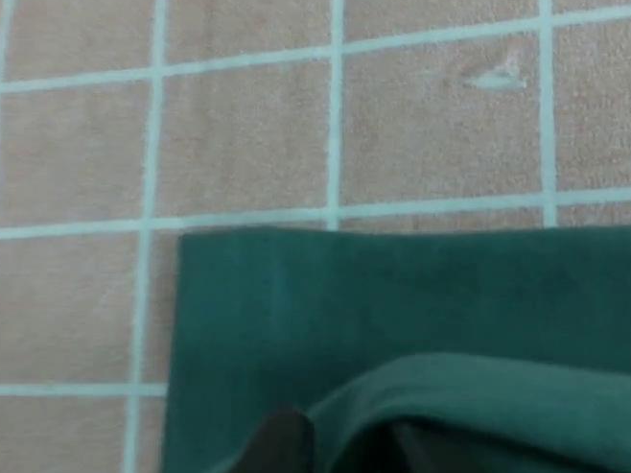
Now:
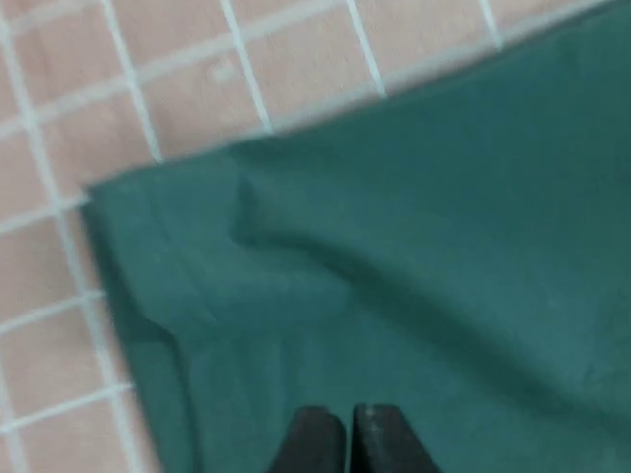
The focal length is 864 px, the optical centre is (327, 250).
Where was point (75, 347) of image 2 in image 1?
[101, 469]
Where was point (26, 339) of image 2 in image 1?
[34, 423]
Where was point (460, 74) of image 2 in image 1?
out of view
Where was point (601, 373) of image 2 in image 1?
out of view
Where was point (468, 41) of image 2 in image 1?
out of view
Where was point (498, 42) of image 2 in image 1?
out of view
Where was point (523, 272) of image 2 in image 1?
out of view
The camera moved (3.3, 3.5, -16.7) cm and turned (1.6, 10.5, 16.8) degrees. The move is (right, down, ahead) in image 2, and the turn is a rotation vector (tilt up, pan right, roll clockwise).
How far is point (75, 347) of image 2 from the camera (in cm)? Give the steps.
In image 1: (101, 469)
Lens distortion: small
Corrected for the turn = (101, 469) rotated by (-1.6, -10.5, -16.8) degrees = (5, 593)
Parallax in y = 593 - 347 = 246 px
Pixels from centre = 593 - 250 = 343 px
Depth = (focal length · move down - pixels from centre · move ahead) / parallax = (864 · 3.5 - 343 · (-16.7)) / 246 = (3024 - (-5728.1)) / 246 = 8752.1 / 246 = 35.6 cm
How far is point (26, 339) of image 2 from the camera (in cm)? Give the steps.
In image 1: (34, 423)
Lens distortion: small
Corrected for the turn = (34, 423) rotated by (-1.6, -10.5, -16.8) degrees = (-83, 571)
Parallax in y = 571 - 339 = 232 px
Pixels from centre = 571 - 250 = 321 px
Depth = (focal length · move down - pixels from centre · move ahead) / parallax = (864 · 3.5 - 321 · (-16.7)) / 232 = (3024 - (-5360.7)) / 232 = 8384.7 / 232 = 36.1 cm
